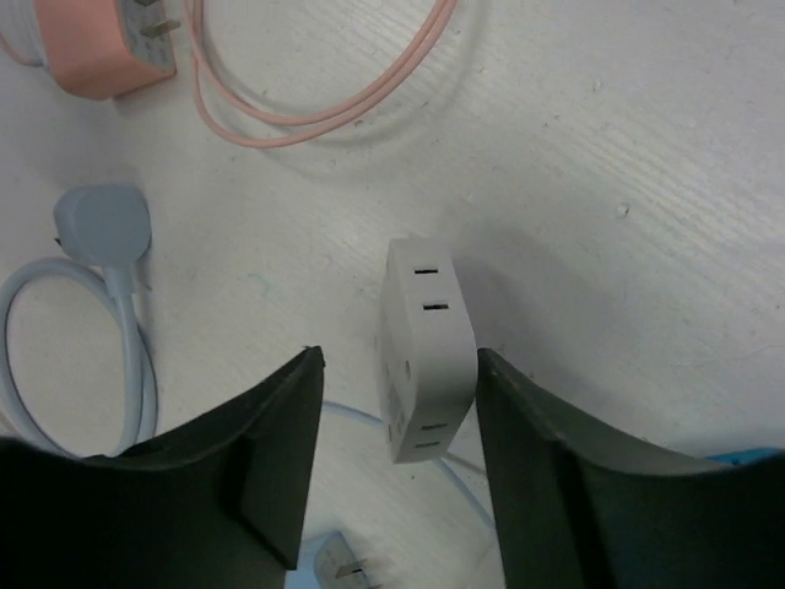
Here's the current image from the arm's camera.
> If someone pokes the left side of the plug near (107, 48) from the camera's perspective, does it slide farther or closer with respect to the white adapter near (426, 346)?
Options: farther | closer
closer
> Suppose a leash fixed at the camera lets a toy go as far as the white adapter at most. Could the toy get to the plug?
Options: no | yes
no
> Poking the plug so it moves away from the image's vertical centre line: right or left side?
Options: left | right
right
